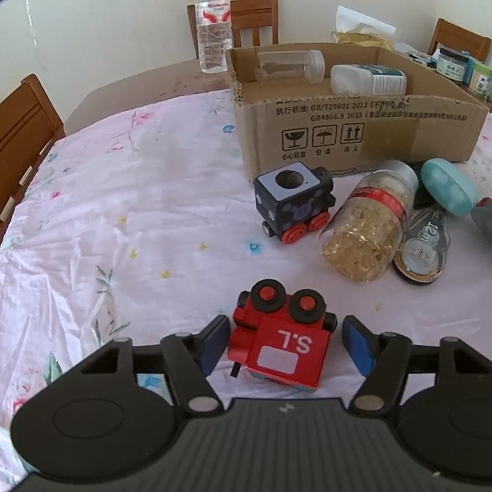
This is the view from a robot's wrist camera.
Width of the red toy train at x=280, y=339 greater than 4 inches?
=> no
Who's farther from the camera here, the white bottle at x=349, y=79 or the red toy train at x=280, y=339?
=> white bottle
